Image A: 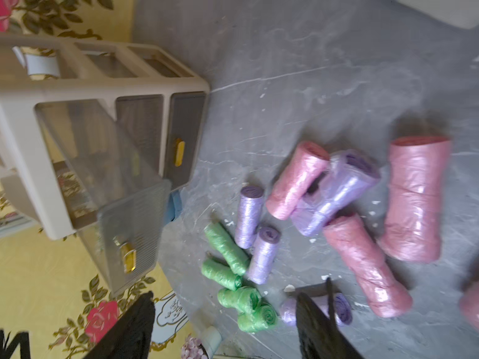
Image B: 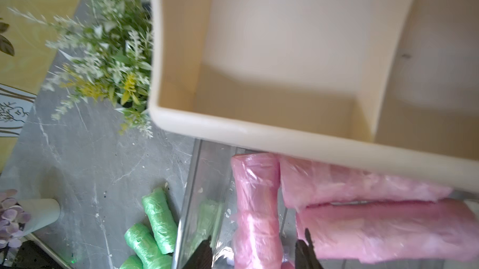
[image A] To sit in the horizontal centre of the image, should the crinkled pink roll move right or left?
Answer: Left.
